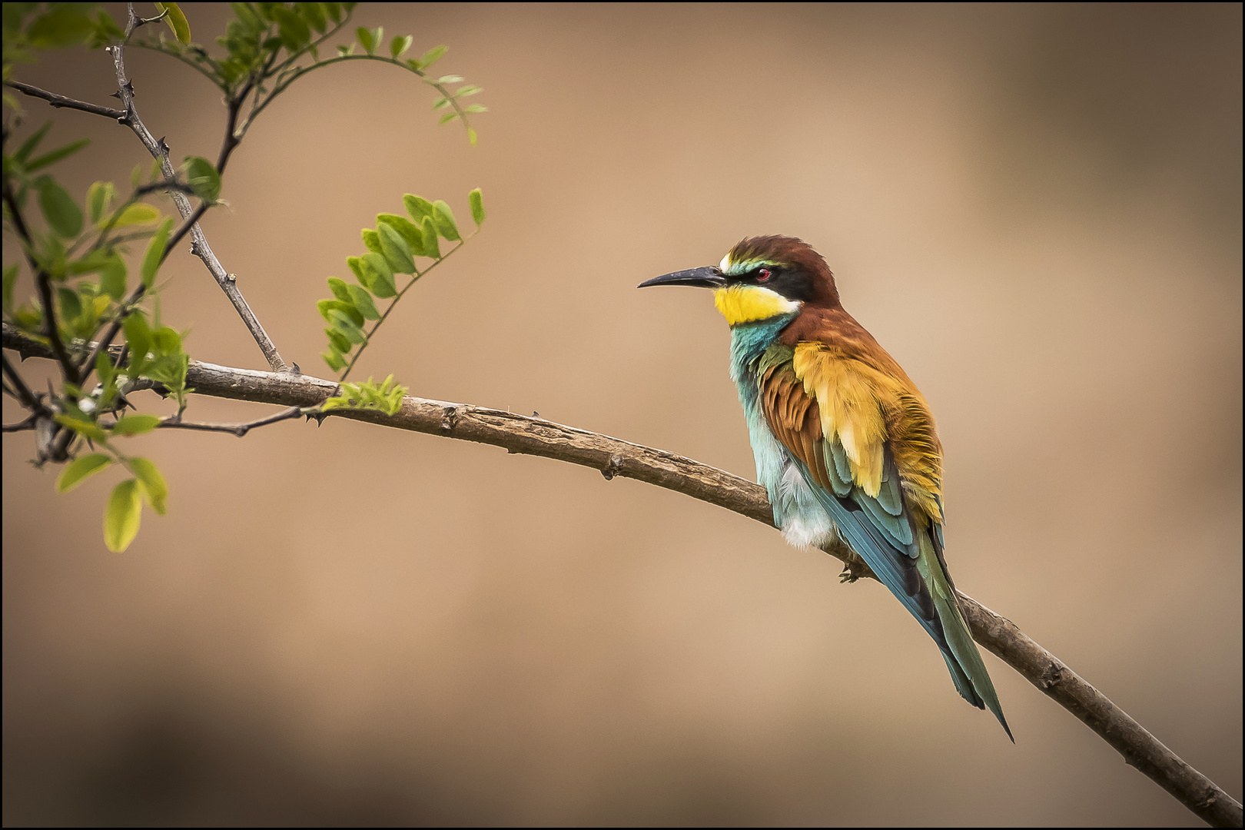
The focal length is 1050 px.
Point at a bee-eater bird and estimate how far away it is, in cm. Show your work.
Location: (841, 434)
Endpoints: (741, 244), (1010, 737)
Span in pixels = sqrt((1010 - 741)^2 + (737 - 244)^2) = 562 px
True span ≈ 20.5 cm
Distance from the camera = focal length * true span / span in pixels = 1050 * 20.5 / 562 = 38.3 cm
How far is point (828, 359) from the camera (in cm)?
38.9
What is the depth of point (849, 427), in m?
0.37
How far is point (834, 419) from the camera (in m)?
0.37
